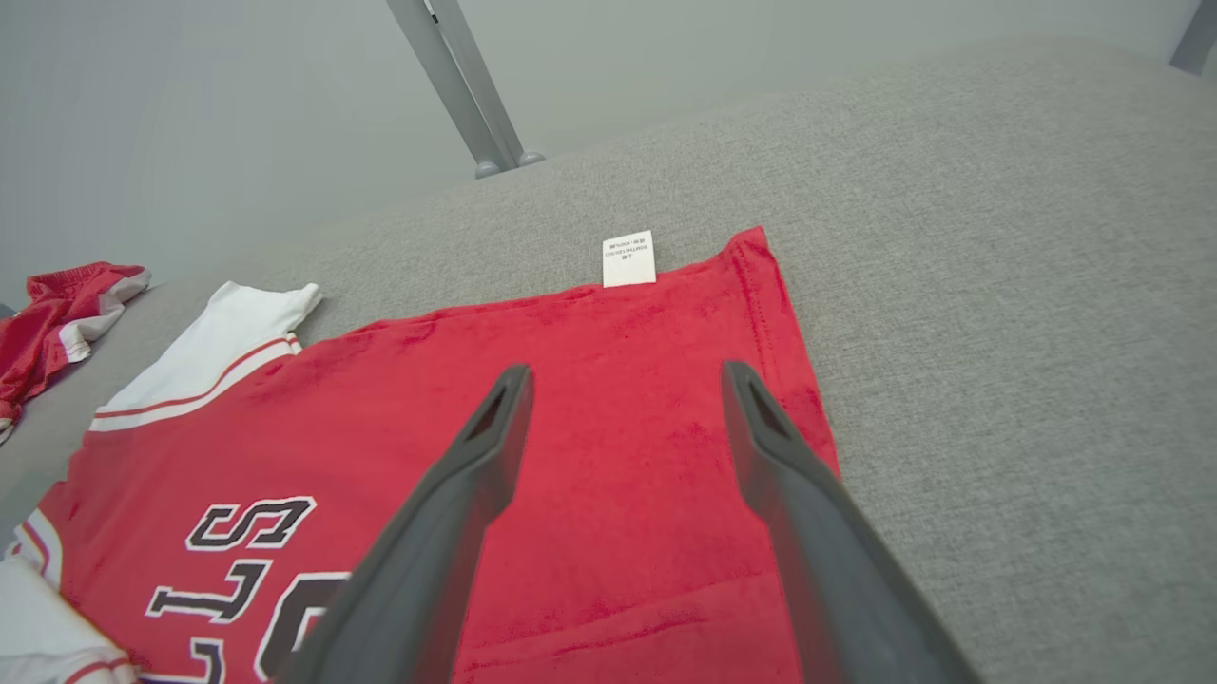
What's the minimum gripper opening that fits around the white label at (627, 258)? 2.6 centimetres
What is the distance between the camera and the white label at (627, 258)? 23.8 centimetres
